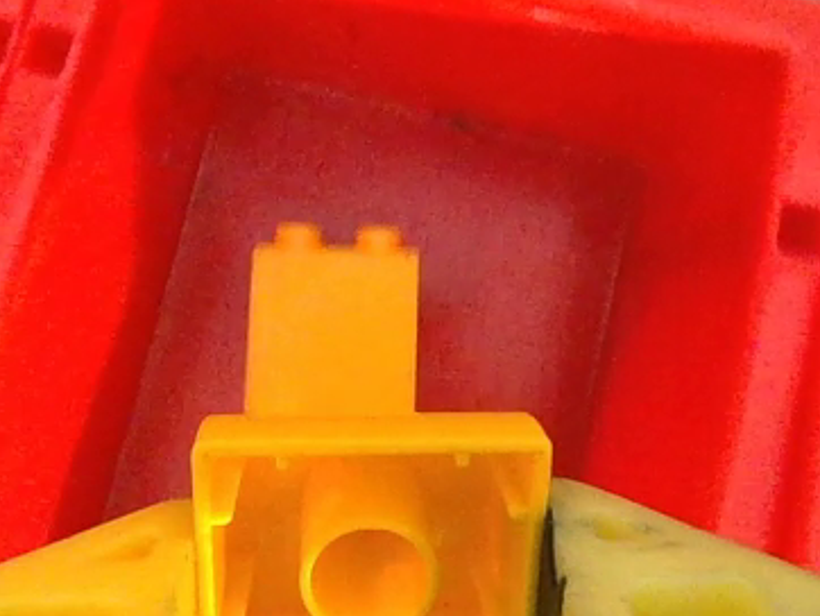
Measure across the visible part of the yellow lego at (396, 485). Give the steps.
Actual span ≈ 3.3 cm
Edge pixels: (193, 485), (547, 485)
Span in pixels = 547 - 193 = 354 px
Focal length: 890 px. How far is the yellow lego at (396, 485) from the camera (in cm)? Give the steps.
Depth = focal length * actual span / span in pixels = 890 * 3.3 / 354 = 8.3 cm
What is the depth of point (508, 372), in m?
0.197
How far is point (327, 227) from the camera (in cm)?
20.2
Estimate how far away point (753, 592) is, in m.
0.069
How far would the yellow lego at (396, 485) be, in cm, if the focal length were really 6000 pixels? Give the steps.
Depth = focal length * actual span / span in pixels = 6000 * 3.3 / 354 = 55.9 cm
